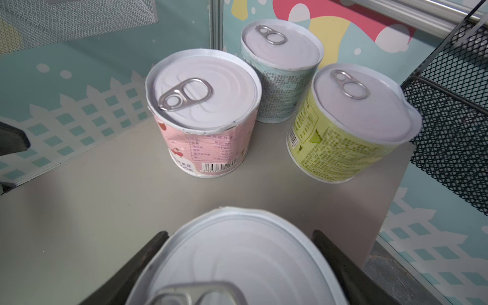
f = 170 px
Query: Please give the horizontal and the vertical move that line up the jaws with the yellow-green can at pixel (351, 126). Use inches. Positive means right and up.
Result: (+2.8, +1.9)
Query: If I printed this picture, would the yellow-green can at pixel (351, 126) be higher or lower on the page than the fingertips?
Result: higher
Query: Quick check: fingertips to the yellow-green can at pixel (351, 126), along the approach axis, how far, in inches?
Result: 1.6
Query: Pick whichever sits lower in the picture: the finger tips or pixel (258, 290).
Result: pixel (258, 290)
